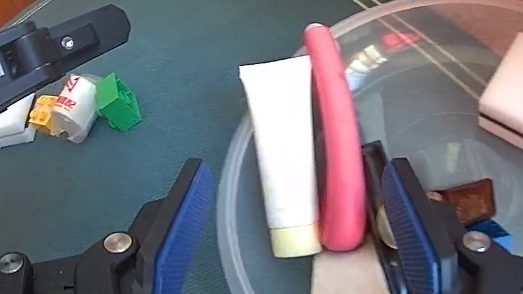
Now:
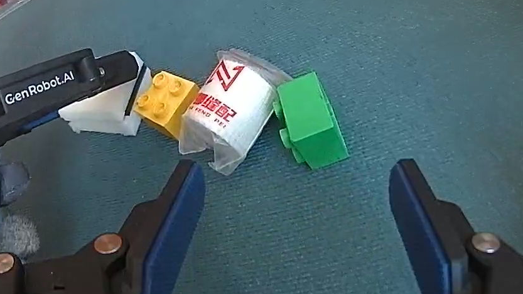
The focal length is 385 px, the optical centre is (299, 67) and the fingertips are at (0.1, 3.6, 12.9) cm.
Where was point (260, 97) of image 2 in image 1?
[89, 92]
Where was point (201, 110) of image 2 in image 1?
[58, 104]
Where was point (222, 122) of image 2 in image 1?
[68, 109]
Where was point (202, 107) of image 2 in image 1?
[58, 103]
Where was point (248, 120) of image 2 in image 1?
[84, 106]
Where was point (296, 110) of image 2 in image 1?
[102, 93]
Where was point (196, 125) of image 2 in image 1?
[56, 115]
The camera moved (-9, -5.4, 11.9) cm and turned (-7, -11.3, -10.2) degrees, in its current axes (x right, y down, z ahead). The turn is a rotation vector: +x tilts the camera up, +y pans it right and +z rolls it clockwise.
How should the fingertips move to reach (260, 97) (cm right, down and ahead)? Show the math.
Match in image 1: (89, 92)
Lens distortion: large, but it mostly cancels out here
With the camera's turn undone = (89, 92) rotated by (7, 11.3, 10.2) degrees = (181, 17)
Shift in y = 17 − 97 = -80 px
Pixels from centre = 17 − 67 = -50 px
Depth = (focal length × move down − pixels from centre × move ahead) / shift = (385 × (-5.4) − (-50) × 11.9) / (-80) = (-2079 − (-595)) / (-80) = -1484 / (-80) = 18.6 cm
Right of the camera = (x − centre x) × depth / focal length = (260 − 299) × 18.6 / 385 = -1.9 cm
Down from the camera = (y − centre y) × depth / focal length = (97 − 67) × 18.6 / 385 = 1.4 cm
From the fingertips = (right, down, depth) − fingertips = (-1.9, 1.4, 18.6) − (0.1, 3.6, 12.9) = (-2.0, -2.2, 5.7) cm
Between the fingers? no
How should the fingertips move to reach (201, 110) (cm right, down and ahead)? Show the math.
Match in image 1: (58, 104)
Lens distortion: large, but it mostly cancels out here
With the camera's turn undone = (58, 104) rotated by (7, 11.3, 10.2) degrees = (154, 23)
Shift in y = 23 − 110 = -87 px
Pixels from centre = 23 − 67 = -44 px
Depth = (focal length × move down − pixels from centre × move ahead) / shift = (385 × (-5.4) − (-44) × 11.9) / (-87) = (-2079 − (-523.6)) / (-87) = -1555.4 / (-87) = 17.9 cm
Right of the camera = (x − centre x) × depth / focal length = (201 − 299) × 17.9 / 385 = -4.6 cm
Down from the camera = (y − centre y) × depth / focal length = (110 − 67) × 17.9 / 385 = 2.0 cm
From the fingertips = (right, down, depth) − fingertips = (-4.6, 2.0, 17.9) − (0.1, 3.6, 12.9) = (-4.7, -1.6, 5.0) cm
Between the fingers? no
